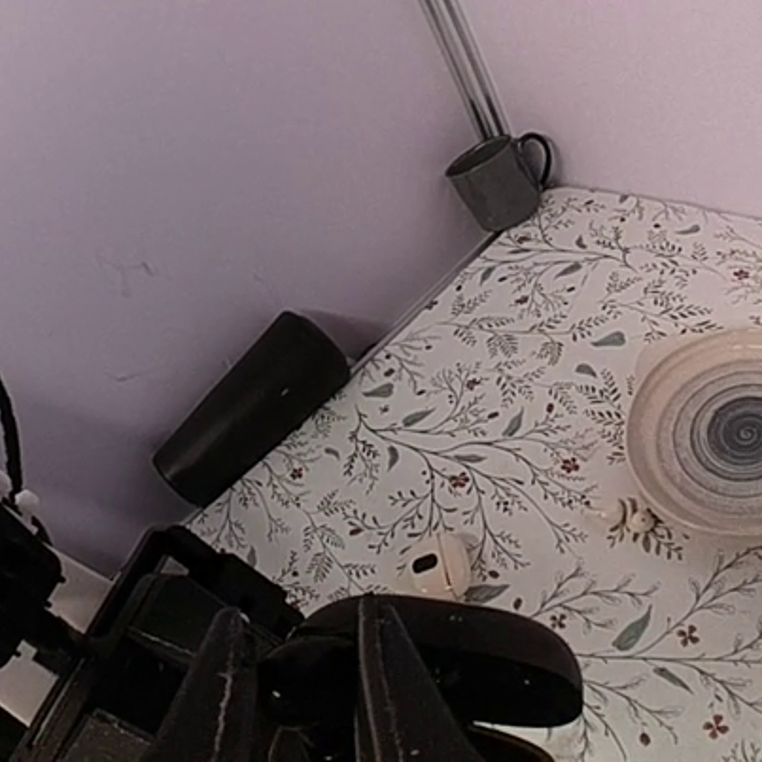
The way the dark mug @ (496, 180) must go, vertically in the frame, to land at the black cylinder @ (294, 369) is down.
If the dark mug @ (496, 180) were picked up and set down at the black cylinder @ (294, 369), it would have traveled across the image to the left.
